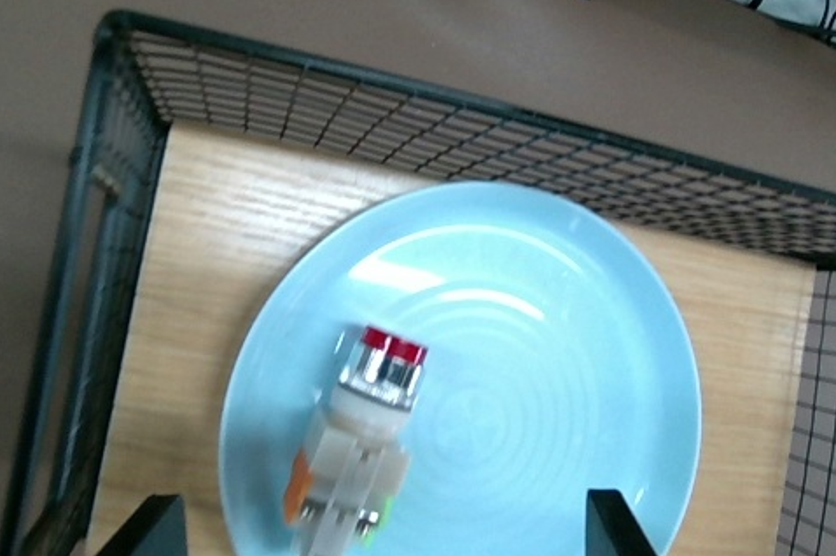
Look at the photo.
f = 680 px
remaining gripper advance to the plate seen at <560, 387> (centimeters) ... 11.5
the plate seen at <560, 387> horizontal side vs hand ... right
